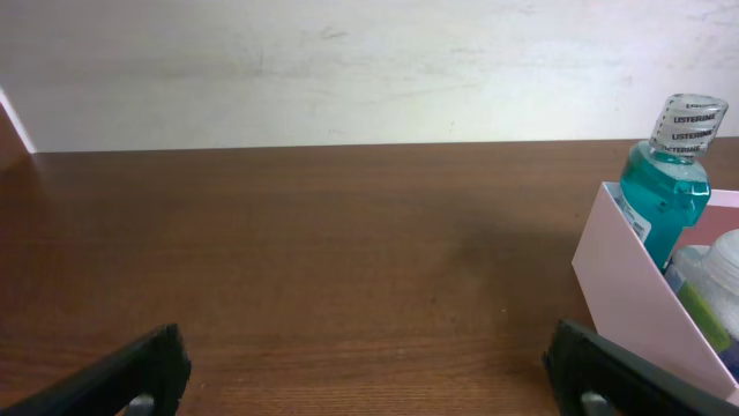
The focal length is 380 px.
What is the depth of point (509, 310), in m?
0.325
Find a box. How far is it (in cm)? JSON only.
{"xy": [642, 319], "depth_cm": 24.6}
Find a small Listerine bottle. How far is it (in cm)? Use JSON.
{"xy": [665, 186], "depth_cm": 25.0}
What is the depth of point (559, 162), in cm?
56.2
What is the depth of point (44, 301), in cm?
34.4
